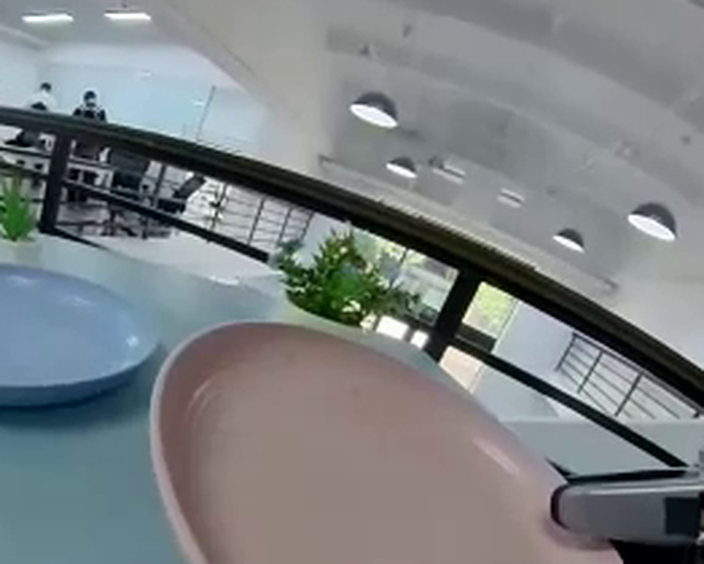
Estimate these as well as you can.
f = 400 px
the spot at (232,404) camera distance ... 0.14 meters
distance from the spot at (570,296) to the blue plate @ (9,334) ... 1.06 meters
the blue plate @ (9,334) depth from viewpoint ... 0.27 meters
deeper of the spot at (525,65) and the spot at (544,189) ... The spot at (544,189)
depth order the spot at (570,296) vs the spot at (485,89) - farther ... The spot at (485,89)
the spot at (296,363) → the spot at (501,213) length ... 7.38 meters
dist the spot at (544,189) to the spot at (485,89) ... 1.98 meters
